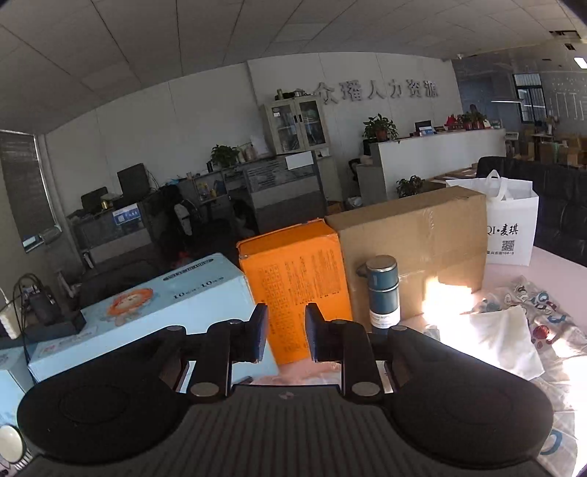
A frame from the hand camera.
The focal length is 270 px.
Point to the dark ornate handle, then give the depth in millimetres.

I don't see any dark ornate handle in this image.

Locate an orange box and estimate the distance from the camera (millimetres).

(x=297, y=281), 541 mm

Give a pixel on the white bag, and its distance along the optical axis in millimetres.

(x=509, y=224), 584 mm

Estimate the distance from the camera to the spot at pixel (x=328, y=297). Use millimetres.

about 563 mm

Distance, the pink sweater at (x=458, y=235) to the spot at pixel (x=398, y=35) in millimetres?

This photo doesn't show any pink sweater.

